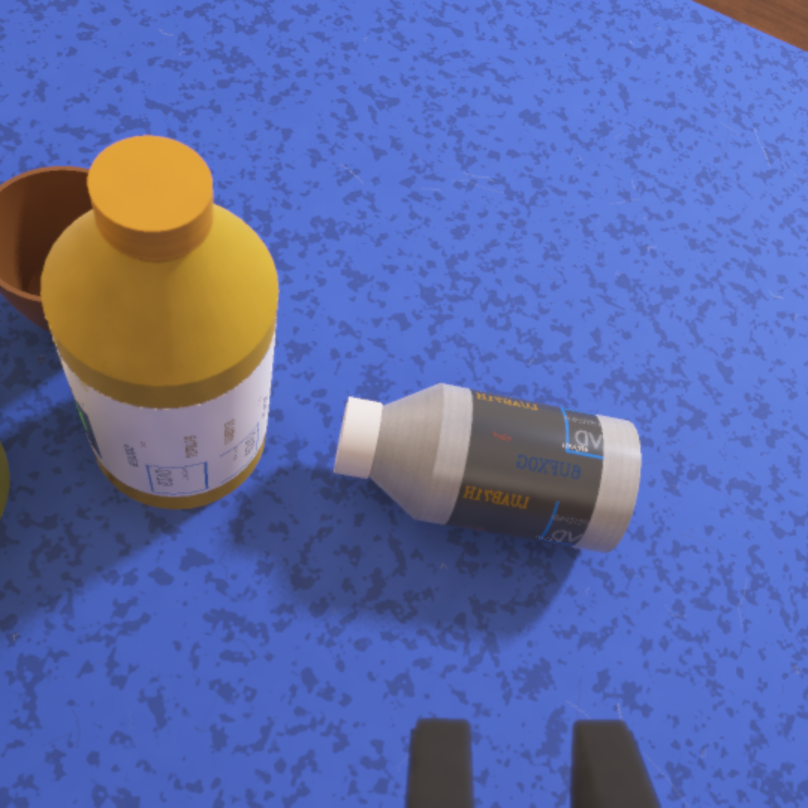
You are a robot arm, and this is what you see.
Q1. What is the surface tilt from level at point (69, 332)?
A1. approximately 56 degrees

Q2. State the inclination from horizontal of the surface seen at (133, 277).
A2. approximately 56 degrees

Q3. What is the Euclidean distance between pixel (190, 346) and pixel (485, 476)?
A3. approximately 12.3 cm

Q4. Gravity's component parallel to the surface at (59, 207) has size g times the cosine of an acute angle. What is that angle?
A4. approximately 12 degrees

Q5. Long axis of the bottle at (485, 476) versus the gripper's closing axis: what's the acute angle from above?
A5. approximately 6 degrees

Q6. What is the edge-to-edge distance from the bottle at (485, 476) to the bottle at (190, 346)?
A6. approximately 2.9 cm

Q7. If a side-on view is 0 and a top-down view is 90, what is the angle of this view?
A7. approximately 63 degrees

